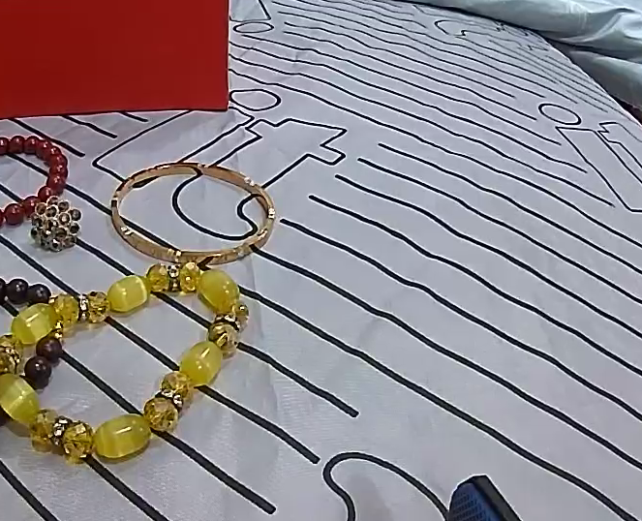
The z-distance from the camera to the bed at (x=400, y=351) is 17.7 centimeters.
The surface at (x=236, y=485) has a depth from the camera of 13.7 centimeters.
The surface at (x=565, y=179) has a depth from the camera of 26.6 centimeters.
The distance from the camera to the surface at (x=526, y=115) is 31.6 centimeters.
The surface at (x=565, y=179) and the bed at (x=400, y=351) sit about 14.4 centimeters from each other.
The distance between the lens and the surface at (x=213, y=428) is 14.9 centimeters.
